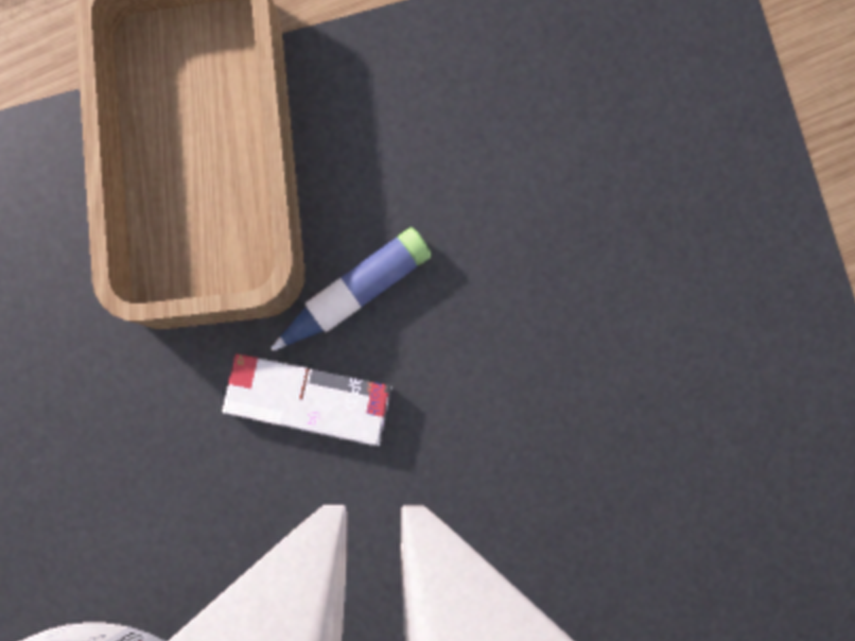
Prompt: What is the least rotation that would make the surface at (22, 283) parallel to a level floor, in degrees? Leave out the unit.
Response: 0

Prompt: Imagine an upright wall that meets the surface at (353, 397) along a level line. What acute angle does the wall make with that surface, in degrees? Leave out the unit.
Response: 90

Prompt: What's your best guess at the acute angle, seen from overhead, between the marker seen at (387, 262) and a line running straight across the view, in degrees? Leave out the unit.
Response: 36

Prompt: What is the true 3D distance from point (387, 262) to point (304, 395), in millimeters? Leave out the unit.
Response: 73

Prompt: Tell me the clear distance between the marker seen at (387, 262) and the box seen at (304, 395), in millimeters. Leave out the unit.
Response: 5

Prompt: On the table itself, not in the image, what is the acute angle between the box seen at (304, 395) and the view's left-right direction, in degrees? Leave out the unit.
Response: 11

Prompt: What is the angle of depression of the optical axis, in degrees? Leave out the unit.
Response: 84

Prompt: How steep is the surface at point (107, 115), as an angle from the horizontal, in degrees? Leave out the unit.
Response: 89

